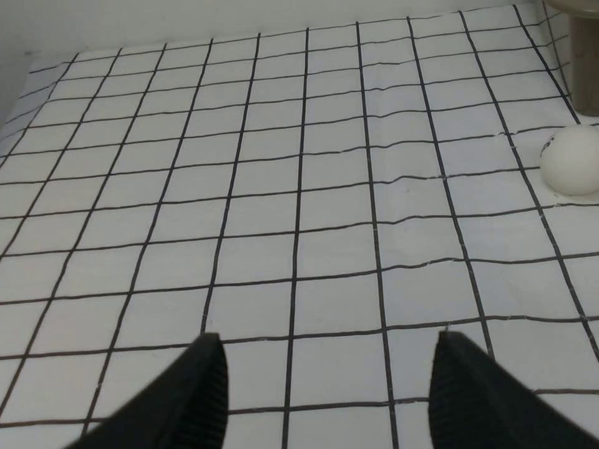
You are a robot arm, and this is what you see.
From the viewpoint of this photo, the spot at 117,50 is 56.5 centimeters away.
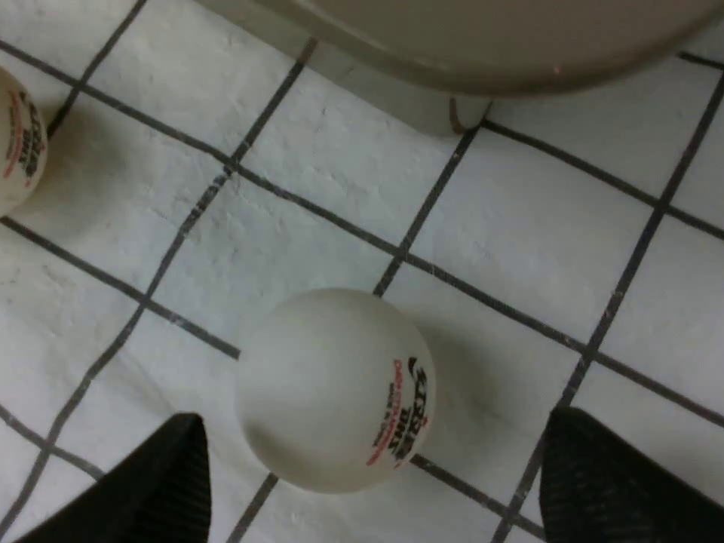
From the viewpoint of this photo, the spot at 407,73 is 8.0 centimeters away.
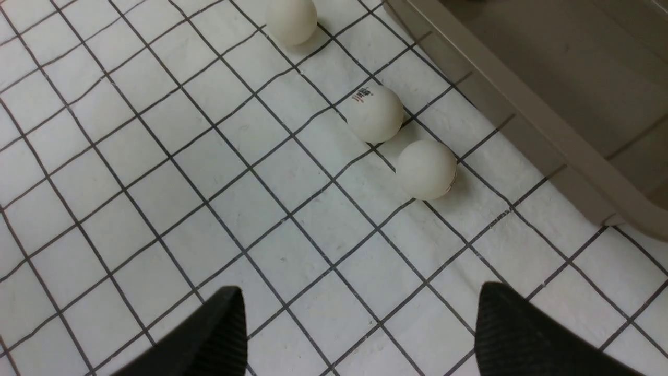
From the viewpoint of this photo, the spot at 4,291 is 32.5 centimeters away.
